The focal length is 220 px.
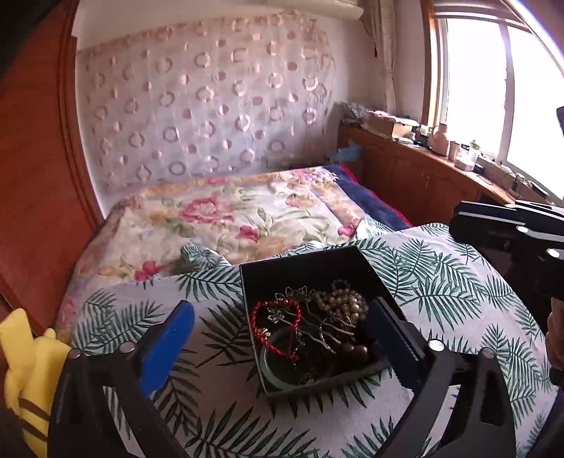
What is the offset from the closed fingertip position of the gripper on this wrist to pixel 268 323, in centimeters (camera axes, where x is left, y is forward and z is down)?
(1.3, 8.0, 5.1)

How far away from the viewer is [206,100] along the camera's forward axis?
1469 mm

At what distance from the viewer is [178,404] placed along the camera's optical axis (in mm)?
140

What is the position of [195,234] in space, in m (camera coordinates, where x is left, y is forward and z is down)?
(0.341, 0.815, -0.023)

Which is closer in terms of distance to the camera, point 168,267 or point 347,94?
point 168,267

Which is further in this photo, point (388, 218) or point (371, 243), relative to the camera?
point (388, 218)

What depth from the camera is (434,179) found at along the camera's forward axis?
1111 mm

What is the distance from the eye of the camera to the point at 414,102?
1.383 metres

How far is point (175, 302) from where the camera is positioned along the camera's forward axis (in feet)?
0.774

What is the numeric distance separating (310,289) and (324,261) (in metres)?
0.041

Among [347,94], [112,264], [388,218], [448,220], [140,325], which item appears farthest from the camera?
[347,94]

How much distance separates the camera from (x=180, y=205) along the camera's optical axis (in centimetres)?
102.6

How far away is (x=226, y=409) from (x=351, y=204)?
3.347 feet

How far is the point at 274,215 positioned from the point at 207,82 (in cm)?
140.0

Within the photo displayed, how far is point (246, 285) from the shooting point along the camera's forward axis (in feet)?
0.719

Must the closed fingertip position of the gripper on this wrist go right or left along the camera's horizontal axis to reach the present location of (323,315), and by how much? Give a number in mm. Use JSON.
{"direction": "right", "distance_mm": 43}

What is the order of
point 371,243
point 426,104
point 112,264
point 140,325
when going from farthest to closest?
1. point 426,104
2. point 112,264
3. point 371,243
4. point 140,325

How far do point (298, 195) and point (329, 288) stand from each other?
0.899 m

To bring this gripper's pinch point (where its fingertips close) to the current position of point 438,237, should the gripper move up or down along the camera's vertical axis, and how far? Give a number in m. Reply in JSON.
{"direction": "up", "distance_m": 0.040}

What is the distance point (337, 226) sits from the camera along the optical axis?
0.863 metres

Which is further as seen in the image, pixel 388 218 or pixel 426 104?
pixel 426 104

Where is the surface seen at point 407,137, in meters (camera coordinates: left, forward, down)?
(-1.019, 1.391, -0.830)

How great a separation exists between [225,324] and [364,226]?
75.4cm

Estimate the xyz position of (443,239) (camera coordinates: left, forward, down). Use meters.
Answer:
(-0.310, 0.332, -0.002)

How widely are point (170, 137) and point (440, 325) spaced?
79.95 inches

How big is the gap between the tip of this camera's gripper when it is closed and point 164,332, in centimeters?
7.3

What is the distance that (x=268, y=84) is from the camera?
1529mm
